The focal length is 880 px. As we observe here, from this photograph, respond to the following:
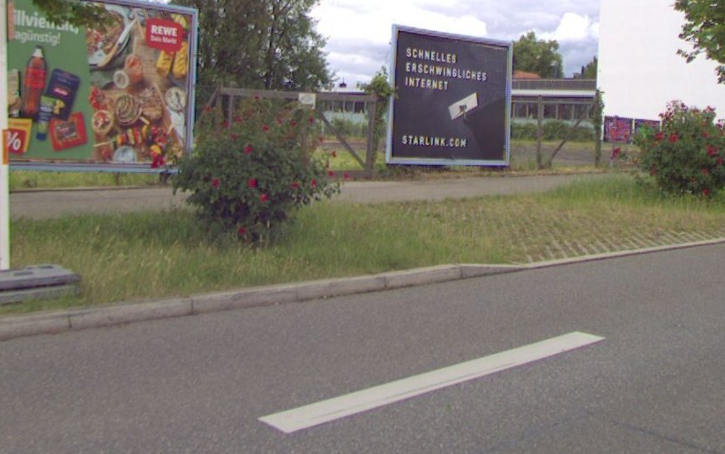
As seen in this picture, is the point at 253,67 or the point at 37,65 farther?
the point at 253,67

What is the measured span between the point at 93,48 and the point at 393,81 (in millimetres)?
6541

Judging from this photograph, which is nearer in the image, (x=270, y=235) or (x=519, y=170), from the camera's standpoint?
(x=270, y=235)

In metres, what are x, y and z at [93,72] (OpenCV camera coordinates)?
(-4.45, -2.42, 14.07)

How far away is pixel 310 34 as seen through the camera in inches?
1827

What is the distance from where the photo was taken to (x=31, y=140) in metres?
13.6

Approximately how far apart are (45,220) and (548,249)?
18.6ft

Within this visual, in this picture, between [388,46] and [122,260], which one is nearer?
[122,260]

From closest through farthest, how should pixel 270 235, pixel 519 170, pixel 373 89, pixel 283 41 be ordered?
pixel 270 235 < pixel 373 89 < pixel 519 170 < pixel 283 41

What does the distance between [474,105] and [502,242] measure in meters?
9.98

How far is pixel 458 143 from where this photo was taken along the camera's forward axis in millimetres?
19534

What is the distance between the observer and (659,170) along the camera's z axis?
15.3m

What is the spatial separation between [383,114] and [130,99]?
5.55 meters

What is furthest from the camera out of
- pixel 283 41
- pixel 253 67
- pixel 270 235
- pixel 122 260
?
pixel 283 41

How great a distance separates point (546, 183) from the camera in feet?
60.2

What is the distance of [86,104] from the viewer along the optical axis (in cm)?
1408

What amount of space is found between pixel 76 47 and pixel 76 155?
5.56 feet

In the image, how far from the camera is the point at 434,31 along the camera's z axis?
61.3 feet

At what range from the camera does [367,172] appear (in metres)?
17.9

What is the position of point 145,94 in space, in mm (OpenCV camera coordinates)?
(-3715, -2169, 14723)

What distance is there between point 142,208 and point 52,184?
3.35 meters

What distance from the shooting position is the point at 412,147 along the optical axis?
18664 mm

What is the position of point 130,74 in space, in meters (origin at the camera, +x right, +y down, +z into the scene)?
(-3.93, -2.46, 14.47)
